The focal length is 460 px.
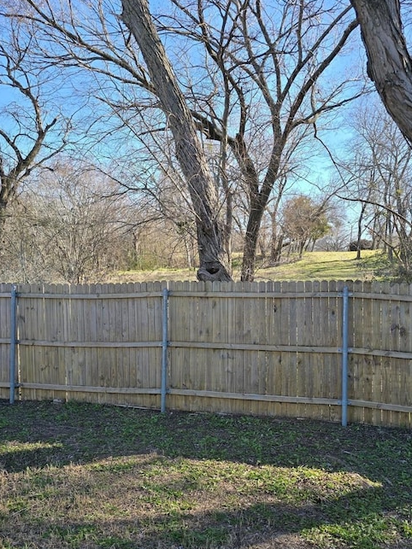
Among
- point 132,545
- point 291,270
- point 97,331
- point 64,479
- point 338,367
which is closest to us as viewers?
point 132,545

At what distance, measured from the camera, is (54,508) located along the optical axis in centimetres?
353

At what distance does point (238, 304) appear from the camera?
6.08 meters

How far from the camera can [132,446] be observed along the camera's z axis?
4913mm

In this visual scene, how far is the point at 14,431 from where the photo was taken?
5511 mm

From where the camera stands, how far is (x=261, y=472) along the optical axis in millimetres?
4178

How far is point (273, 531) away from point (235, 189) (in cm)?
634

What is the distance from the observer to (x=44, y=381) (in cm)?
688

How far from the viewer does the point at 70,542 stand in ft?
10.1

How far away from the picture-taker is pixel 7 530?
10.6 feet

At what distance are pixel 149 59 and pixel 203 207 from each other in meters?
2.58

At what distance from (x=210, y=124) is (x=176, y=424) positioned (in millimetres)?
6341

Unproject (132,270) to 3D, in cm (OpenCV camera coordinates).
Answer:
(-231, -14, 1442)

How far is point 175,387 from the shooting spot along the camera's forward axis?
20.6 ft

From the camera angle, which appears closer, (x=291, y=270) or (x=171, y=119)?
(x=171, y=119)

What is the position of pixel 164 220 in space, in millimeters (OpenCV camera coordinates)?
(-778, -1015, 8672)

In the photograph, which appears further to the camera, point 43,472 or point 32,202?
point 32,202

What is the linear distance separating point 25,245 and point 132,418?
902cm

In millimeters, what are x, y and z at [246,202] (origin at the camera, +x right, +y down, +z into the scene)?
(809, -1431, 9145)

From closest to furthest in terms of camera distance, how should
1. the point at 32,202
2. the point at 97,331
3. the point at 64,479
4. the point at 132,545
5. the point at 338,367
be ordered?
the point at 132,545 < the point at 64,479 < the point at 338,367 < the point at 97,331 < the point at 32,202

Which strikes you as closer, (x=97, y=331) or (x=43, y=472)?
(x=43, y=472)

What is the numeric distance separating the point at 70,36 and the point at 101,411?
7363 millimetres

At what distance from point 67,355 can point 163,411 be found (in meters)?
1.70
